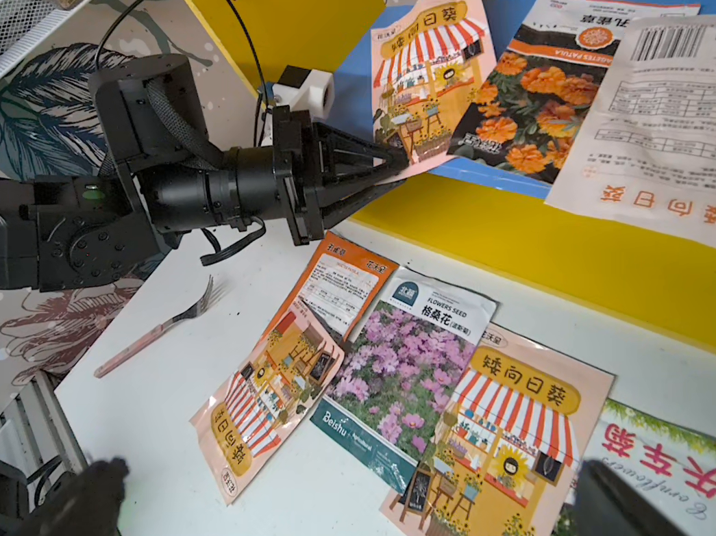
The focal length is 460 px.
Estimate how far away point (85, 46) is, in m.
0.653
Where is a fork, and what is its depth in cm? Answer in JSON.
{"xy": [195, 311], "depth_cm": 61.7}
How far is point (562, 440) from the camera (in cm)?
33.7
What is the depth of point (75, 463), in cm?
56.0
